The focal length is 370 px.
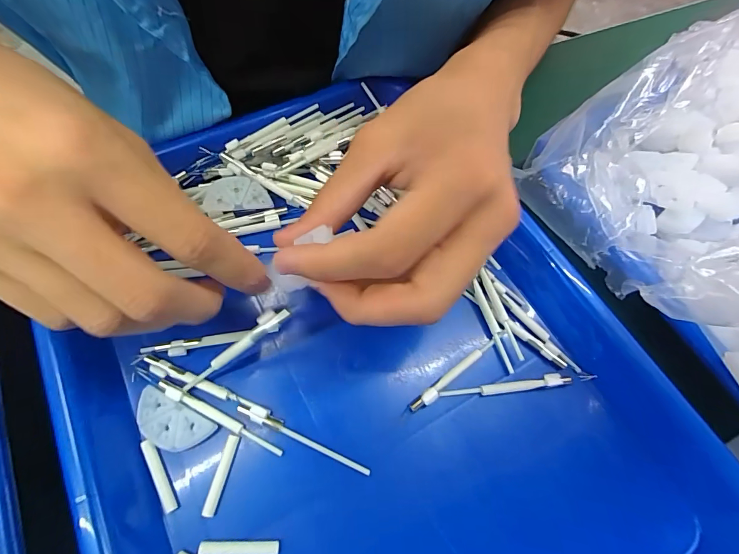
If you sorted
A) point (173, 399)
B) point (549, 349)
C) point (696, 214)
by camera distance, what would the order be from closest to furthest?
1. point (173, 399)
2. point (549, 349)
3. point (696, 214)

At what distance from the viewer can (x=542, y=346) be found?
0.20m

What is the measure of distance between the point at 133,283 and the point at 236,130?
136 mm

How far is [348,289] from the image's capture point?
151 millimetres

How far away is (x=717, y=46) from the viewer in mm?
192

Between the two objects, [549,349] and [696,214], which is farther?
[696,214]

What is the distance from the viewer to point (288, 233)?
169 millimetres

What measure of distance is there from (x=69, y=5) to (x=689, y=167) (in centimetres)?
34.0

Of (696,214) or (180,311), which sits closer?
(180,311)

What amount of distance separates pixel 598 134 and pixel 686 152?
0.08m

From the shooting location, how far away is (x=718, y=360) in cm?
17.7

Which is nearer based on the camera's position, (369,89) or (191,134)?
(191,134)

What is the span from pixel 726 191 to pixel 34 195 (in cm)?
34.1

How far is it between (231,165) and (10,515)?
185 millimetres

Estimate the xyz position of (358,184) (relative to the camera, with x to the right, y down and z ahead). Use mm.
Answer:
(-5, -41, 164)

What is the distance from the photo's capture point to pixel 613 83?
218 millimetres

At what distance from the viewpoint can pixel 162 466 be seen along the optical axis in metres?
0.17

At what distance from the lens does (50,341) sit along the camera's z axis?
6.66 inches

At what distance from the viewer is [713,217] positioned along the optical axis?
222 mm

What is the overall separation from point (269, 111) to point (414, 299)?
0.17m

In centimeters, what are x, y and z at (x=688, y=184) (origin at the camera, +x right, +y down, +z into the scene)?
(19.3, -5.6, 22.3)

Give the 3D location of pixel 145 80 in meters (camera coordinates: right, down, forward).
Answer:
(-0.117, -0.103, 0.192)

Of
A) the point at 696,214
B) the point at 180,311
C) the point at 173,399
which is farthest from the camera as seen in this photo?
the point at 696,214
